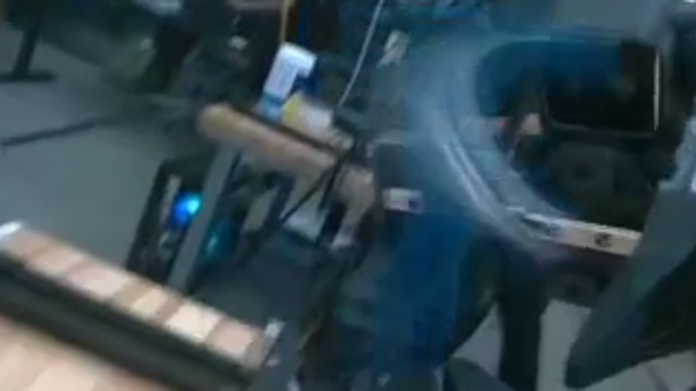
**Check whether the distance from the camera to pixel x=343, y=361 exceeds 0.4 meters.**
Yep

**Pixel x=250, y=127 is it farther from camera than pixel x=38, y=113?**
Nope

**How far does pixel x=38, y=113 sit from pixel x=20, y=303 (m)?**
3.9

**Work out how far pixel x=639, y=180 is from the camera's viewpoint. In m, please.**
0.3

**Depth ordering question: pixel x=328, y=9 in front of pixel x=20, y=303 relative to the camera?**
Nope

